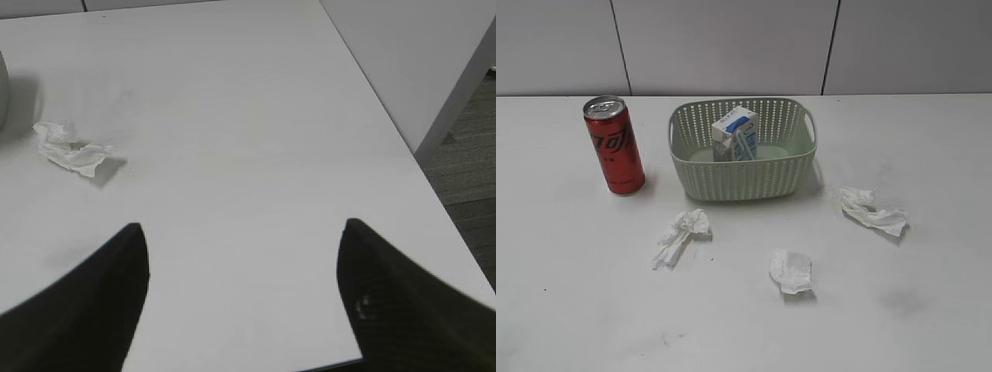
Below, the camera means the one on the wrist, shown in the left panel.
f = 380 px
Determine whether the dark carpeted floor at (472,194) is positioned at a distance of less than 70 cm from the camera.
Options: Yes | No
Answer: No
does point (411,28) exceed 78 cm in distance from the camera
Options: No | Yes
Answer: No
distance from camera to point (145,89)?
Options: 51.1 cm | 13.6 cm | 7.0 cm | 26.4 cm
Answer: 51.1 cm
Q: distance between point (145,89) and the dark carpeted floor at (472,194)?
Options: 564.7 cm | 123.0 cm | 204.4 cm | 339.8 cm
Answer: 123.0 cm
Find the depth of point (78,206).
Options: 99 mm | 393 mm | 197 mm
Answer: 393 mm
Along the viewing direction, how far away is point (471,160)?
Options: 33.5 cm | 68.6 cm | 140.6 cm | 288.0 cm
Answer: 140.6 cm
